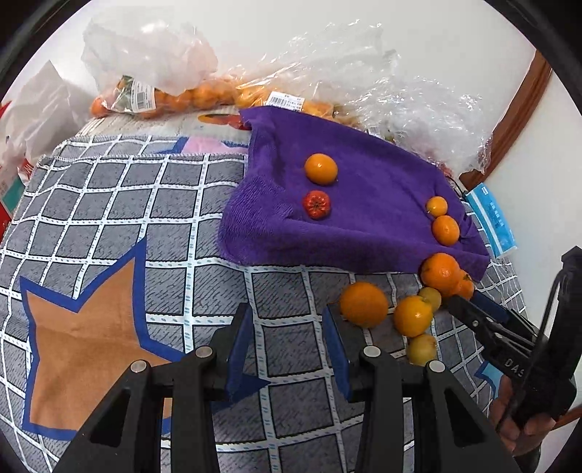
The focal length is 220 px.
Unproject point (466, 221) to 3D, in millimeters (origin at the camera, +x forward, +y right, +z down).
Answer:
(270, 285, -51)

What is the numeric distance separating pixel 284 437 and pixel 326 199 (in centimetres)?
17.8

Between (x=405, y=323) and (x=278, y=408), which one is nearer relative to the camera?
(x=278, y=408)

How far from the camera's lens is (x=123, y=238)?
135 millimetres

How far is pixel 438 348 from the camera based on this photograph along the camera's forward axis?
0.537ft

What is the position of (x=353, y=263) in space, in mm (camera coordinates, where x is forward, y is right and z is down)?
(173, 53, 9)

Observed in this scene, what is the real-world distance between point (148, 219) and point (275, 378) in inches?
5.73

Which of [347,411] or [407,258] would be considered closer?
[347,411]

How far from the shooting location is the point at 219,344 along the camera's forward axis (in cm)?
8.2

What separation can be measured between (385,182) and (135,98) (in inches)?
14.08

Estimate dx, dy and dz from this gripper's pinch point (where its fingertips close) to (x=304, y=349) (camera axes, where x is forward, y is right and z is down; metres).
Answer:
(0.002, 0.011, 0.026)

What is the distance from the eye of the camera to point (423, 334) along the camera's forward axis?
14.9cm

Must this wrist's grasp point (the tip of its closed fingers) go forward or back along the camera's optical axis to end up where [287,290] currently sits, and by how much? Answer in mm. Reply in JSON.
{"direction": "forward", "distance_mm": 22}

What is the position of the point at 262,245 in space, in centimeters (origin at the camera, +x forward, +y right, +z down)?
(14.3, -1.6, -0.5)

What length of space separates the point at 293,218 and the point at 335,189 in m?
0.107

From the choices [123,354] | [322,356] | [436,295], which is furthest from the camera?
[436,295]

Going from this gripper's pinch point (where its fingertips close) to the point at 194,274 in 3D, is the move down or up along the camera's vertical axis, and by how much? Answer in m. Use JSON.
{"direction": "up", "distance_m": 0.021}

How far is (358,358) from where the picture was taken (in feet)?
0.244

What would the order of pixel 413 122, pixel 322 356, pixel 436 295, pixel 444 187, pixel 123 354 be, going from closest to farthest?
pixel 123 354 → pixel 322 356 → pixel 436 295 → pixel 413 122 → pixel 444 187

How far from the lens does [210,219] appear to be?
16.0 cm

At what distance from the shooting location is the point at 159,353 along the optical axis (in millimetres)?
104

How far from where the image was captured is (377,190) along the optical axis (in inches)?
10.30

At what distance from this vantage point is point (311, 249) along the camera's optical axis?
0.154 m

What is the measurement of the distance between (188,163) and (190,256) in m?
0.112

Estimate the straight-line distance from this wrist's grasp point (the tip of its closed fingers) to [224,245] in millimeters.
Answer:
58

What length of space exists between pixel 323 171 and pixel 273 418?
8.20 inches

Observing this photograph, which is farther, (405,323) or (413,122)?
(413,122)
